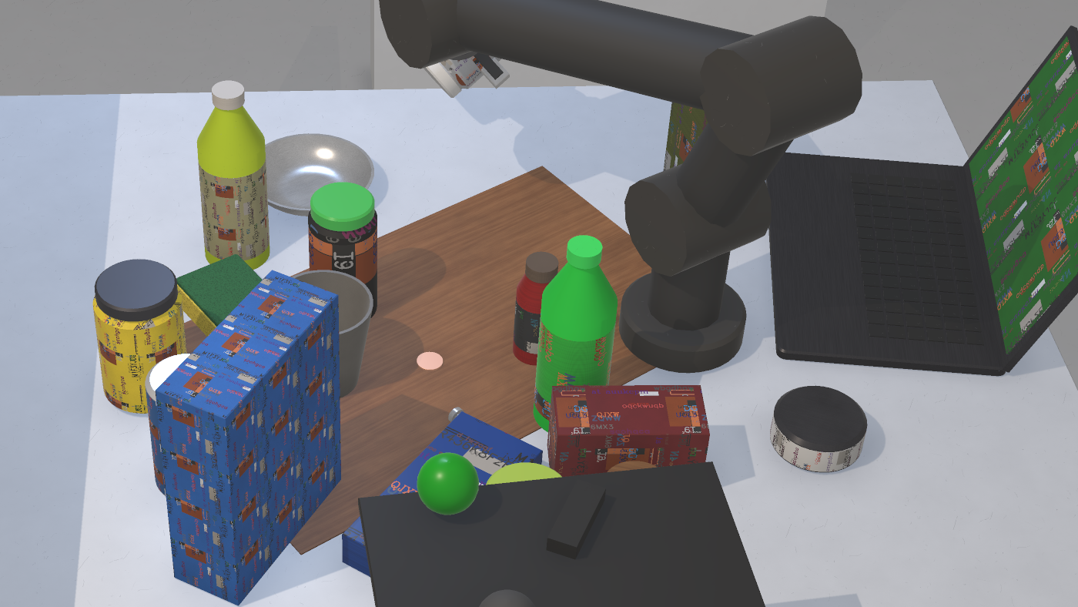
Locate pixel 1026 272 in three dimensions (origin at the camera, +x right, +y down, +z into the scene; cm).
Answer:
(47.3, -3.0, 184.9)

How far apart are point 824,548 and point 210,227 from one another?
0.667 m

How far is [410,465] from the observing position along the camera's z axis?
1.648m

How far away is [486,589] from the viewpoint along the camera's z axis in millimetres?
1330

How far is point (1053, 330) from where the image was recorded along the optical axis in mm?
3120

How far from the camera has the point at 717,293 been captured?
1.790 m

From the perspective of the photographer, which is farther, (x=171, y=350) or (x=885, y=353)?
(x=885, y=353)

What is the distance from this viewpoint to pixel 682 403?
1672 millimetres

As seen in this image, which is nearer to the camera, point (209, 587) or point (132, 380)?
point (209, 587)

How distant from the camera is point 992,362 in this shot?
183.2cm

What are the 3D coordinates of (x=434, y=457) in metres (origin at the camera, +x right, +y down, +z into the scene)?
(-0.075, 0.111, 1.367)

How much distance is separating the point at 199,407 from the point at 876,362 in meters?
0.702

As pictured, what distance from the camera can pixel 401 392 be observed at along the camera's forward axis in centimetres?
176.9

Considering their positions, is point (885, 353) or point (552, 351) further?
point (885, 353)

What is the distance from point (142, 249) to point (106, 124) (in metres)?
0.220

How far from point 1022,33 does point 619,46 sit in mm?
2368

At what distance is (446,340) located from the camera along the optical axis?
1.827 meters

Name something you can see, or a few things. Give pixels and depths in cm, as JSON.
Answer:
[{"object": "ball", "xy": [447, 484], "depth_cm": 135.1}, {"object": "bottle", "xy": [575, 326], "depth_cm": 164.7}]
